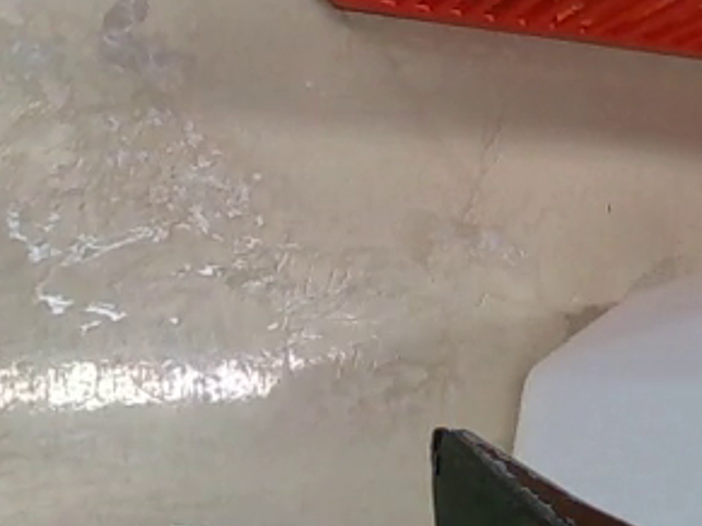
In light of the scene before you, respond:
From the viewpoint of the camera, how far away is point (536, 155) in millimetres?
400

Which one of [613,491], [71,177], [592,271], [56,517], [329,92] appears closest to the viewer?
[56,517]

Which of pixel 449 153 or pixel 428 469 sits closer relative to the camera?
pixel 428 469

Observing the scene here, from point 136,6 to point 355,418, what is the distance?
169 mm

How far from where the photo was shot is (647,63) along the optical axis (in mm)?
437

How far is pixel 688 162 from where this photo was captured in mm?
435

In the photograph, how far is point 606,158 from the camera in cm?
41.6

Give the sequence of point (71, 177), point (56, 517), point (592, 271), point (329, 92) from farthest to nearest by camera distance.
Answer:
1. point (592, 271)
2. point (329, 92)
3. point (71, 177)
4. point (56, 517)

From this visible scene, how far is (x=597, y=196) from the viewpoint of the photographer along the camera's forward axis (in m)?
0.409

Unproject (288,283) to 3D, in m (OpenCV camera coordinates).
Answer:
(-0.023, 0.007, 0.339)

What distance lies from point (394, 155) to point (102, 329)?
0.134 m

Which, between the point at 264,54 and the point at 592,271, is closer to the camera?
the point at 264,54

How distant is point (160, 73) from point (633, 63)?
0.706 feet

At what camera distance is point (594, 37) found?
409 mm

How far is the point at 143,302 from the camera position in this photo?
31.4 cm

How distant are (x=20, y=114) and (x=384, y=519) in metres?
0.190

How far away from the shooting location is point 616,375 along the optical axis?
1.105ft

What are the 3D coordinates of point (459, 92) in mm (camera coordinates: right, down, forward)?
(42, -68, 390)

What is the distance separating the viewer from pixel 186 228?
1.072 ft

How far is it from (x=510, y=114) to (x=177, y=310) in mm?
166

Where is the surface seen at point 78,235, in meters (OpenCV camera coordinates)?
(-0.092, -0.009, 0.309)

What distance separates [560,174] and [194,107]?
15.7 cm

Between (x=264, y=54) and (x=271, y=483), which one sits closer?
(x=271, y=483)
